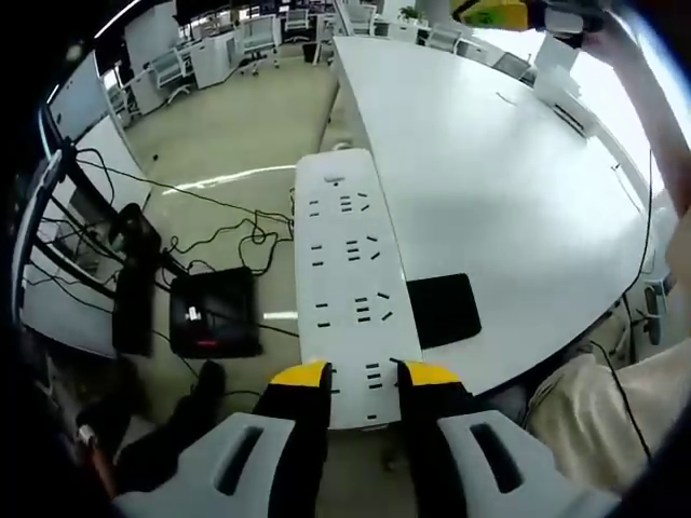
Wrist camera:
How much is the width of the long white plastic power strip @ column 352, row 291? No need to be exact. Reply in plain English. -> That'd be about 7 cm.
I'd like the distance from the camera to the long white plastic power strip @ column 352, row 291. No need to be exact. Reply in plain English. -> Somewhere near 14 cm.
